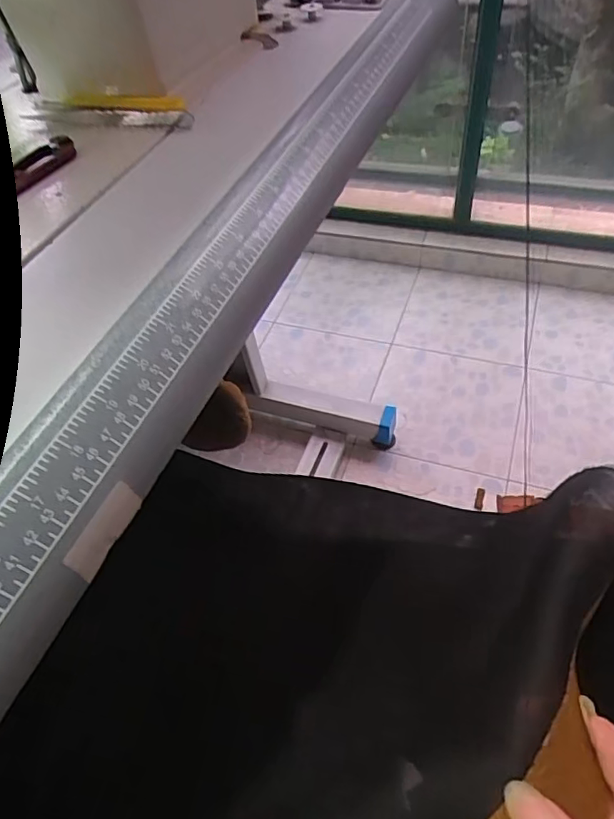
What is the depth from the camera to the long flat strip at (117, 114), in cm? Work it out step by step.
Edge pixels: (19, 110), (194, 118)
Actual size across the view ≈ 13.0 cm
Size in the image = √((194 - 19)² + (118 - 110)²) = 175 px
Focal length ≈ 550 px
Depth = focal length · actual size / size in the image = 550 · 13.0 / 175 = 40.9 cm
